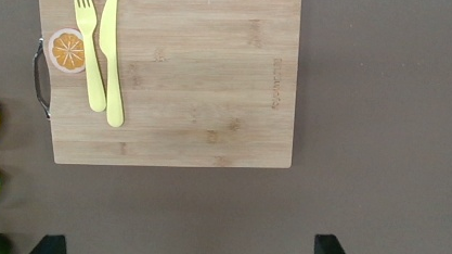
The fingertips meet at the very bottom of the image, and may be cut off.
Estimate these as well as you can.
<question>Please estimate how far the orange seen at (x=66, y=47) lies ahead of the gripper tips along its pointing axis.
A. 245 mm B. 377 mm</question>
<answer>B</answer>
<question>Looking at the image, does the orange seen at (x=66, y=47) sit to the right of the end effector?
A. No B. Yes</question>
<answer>A</answer>
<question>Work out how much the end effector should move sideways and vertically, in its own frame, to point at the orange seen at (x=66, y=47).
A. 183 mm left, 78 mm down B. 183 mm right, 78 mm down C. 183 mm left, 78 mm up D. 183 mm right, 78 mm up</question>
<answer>C</answer>
